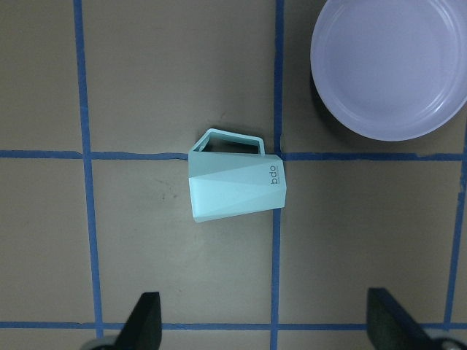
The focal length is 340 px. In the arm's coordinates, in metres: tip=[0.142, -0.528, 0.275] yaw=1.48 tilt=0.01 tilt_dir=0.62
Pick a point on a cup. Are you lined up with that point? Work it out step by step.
Cup: pixel (233, 192)
Spot straight below the gripper: (246, 204)
Error right in the picture ≈ -0.014 m
Error up in the picture ≈ 0.015 m
Picture right, in the arm's axes = (cos(yaw), sin(yaw)) = (cos(1.48), sin(1.48)) = (0.091, 0.996)
Picture up, in the arm's axes = (-sin(yaw), cos(yaw)) = (-0.996, 0.091)
Move = error right × picture right + error up × picture up = -0.014 × (0.091, 0.996) + 0.015 × (-0.996, 0.091) = (-0.016, -0.013) m
Target = tip + move = (0.142, -0.528) + (-0.016, -0.013) = (0.126, -0.541) m
Length of the move = √((-0.016)² + (-0.013)²) = 0.021 m
Lined up (within 0.02 m)? 0.021 ≥ 0.02, so no
